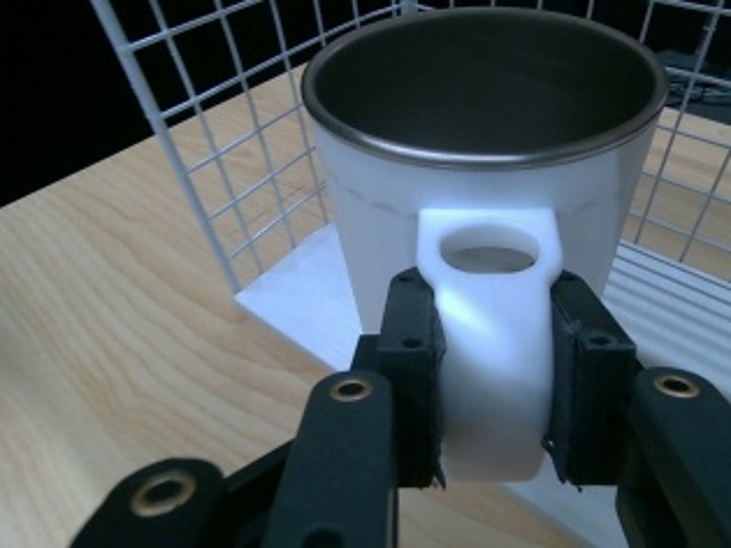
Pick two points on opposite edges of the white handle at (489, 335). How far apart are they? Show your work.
True size ~ 4.8 cm
Opposite edges: (489, 210), (489, 479)
Apparent size = 479 - 210 = 269 px
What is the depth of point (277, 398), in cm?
23.5
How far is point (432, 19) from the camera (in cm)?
16.3
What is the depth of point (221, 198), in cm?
34.4
